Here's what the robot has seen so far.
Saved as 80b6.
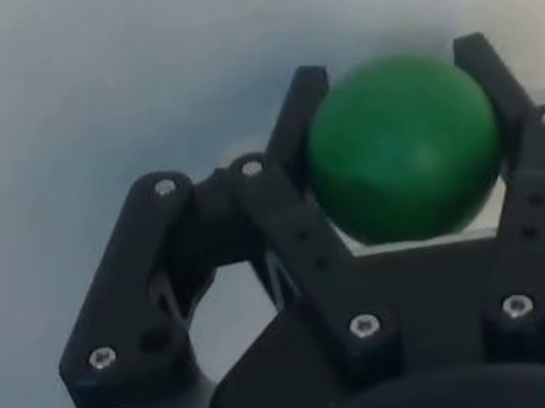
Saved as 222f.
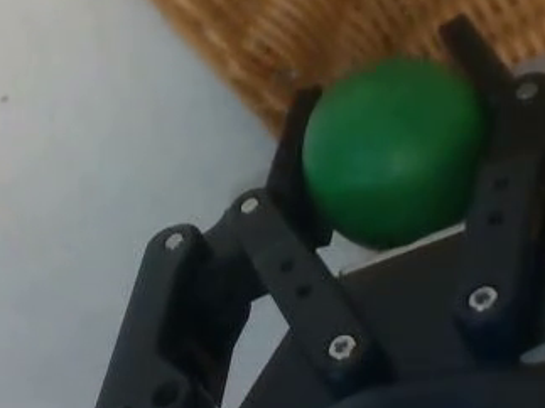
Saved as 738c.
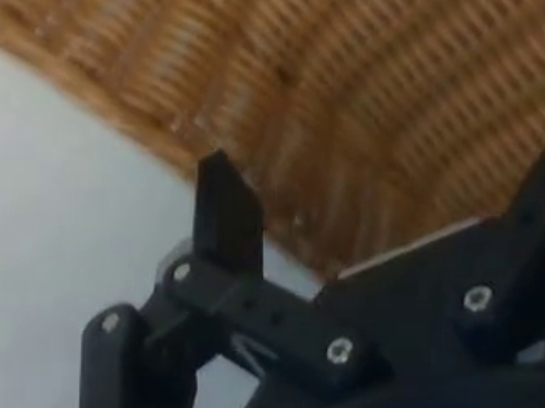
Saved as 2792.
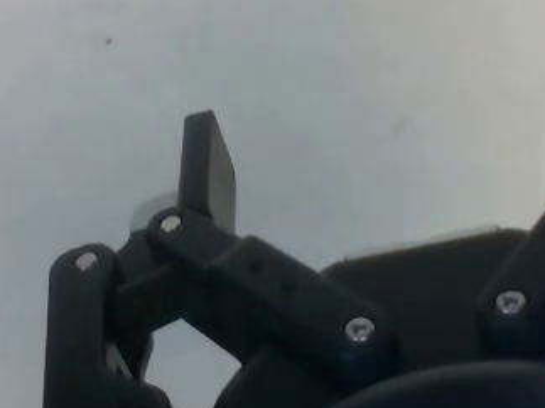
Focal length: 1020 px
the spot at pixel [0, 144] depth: 0.510m
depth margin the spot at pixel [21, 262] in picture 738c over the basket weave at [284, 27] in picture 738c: 0.097m
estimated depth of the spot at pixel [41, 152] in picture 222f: 0.390m
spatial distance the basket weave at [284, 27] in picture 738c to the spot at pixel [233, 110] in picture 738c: 0.033m
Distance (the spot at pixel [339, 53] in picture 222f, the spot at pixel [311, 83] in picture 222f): 0.019m
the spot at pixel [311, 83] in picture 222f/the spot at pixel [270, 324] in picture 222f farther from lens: the spot at pixel [270, 324] in picture 222f
